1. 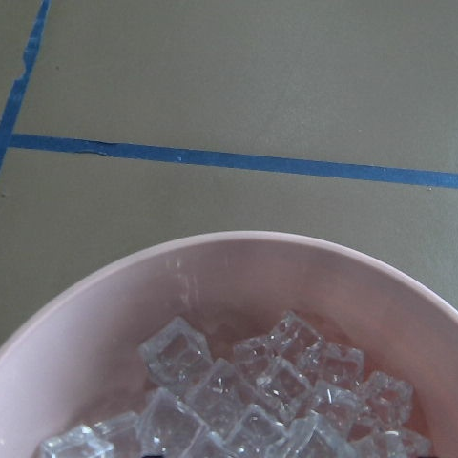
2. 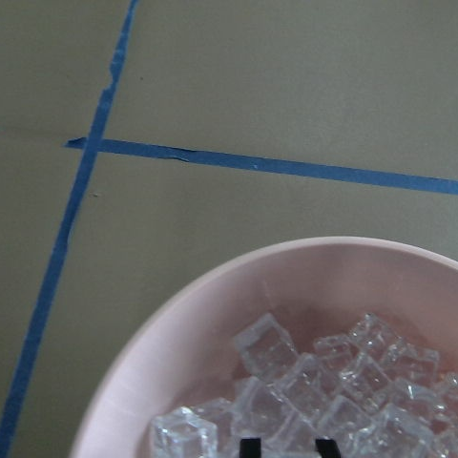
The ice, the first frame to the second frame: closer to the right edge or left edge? right edge
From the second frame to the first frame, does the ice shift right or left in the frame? left
